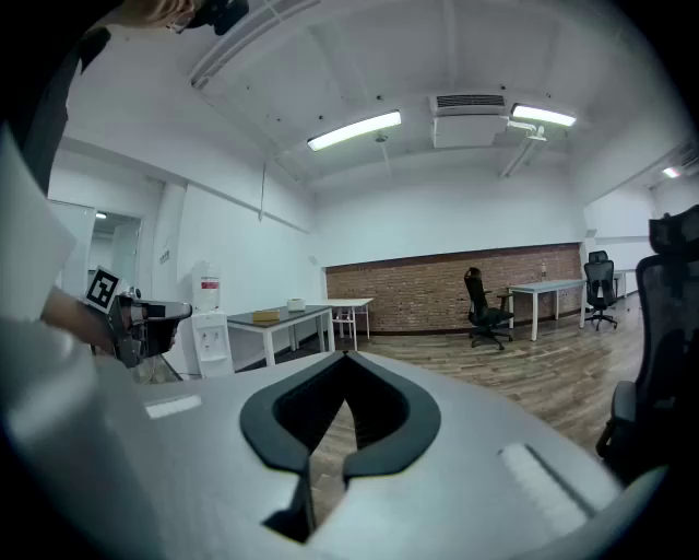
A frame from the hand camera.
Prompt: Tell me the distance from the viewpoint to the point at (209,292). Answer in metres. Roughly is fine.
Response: About 1.16 metres.

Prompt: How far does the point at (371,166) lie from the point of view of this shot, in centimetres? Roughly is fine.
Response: The depth is 257 centimetres.

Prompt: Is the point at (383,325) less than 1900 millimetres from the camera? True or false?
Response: False.

